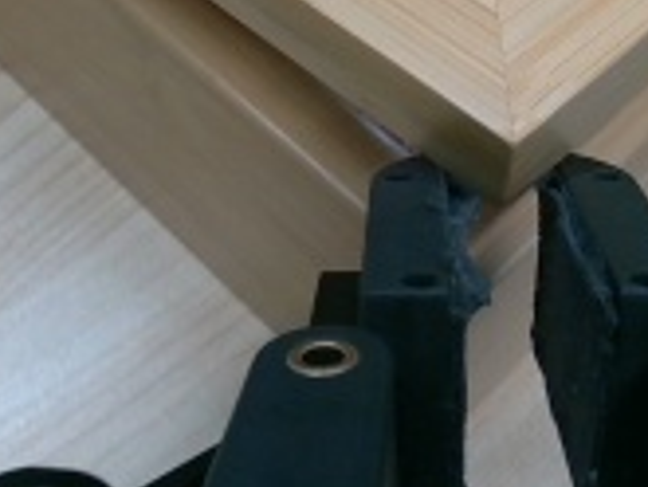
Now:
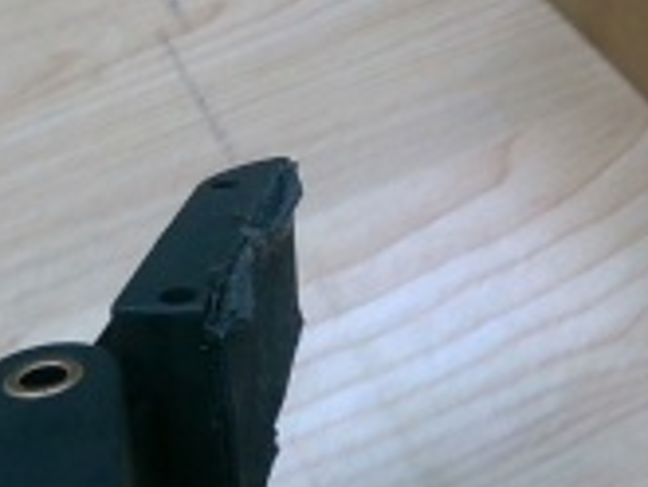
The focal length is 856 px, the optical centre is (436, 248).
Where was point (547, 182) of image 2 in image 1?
out of view
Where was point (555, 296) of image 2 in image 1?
out of view
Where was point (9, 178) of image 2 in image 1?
out of view
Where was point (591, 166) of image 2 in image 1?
out of view
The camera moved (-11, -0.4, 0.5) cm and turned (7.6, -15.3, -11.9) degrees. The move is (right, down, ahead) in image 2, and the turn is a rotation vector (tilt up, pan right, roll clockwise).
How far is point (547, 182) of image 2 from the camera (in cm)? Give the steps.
Same point in image 1: out of view, so can't triangulate
Depth by eye ≈ 22.6 cm
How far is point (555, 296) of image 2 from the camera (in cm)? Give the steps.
Same point in image 1: out of view, so can't triangulate
Depth by eye ≈ 20.5 cm
